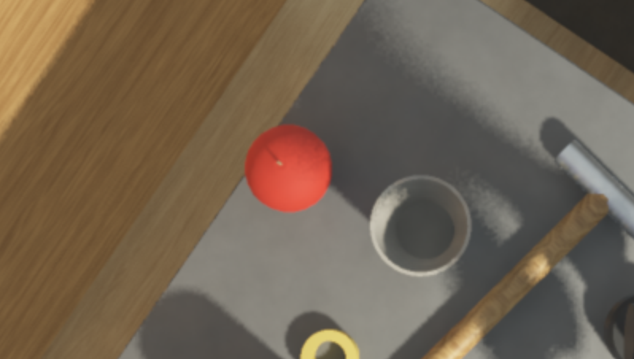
The hammer seen at (523, 278) appears at a camera distance of 32.7 in.
Point (393, 331) lies at a distance from the hammer seen at (523, 278) of about 5.1 in.
Point (407, 105) lies at roughly 35.0 in from the camera.
The real-world distance between point (407, 105) and point (610, 323) is approximately 10.6 in.
The segment joining point (305, 307) and point (569, 148) has a length of 11.0 in.
The camera is separated from point (569, 148) by 32.9 in.
